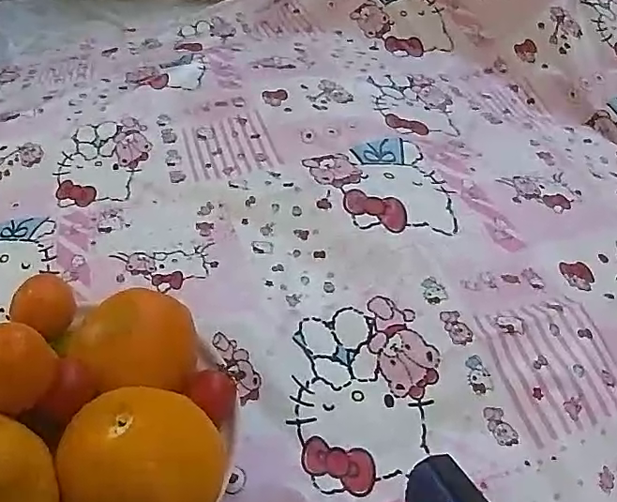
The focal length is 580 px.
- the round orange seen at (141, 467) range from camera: 0.22 m
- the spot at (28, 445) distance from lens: 0.21 m
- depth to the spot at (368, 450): 0.31 m
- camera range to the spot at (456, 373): 0.34 m
